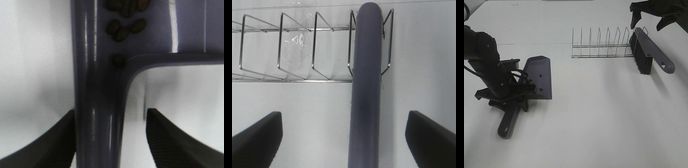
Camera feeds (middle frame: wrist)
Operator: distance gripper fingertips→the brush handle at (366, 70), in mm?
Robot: 63 mm.
